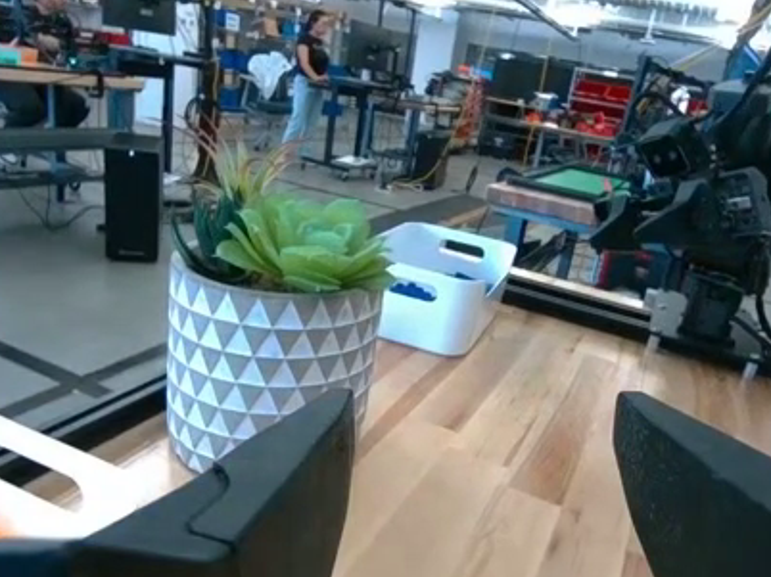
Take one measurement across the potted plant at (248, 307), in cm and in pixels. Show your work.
True size ≈ 11.9 cm
Endpoints: (169, 306), (378, 311)
Apparent size = sqrt((378 - 169)^2 + (311 - 306)^2) = 209 px
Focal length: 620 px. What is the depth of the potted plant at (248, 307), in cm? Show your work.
Depth = focal length * true size / apparent size = 620 * 11.9 / 209 = 35.3 cm
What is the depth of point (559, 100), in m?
4.998
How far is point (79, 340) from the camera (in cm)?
240.7
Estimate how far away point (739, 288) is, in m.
0.688
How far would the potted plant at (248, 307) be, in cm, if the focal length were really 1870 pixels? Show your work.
Depth = focal length * true size / apparent size = 1870 * 11.9 / 209 = 106.5 cm
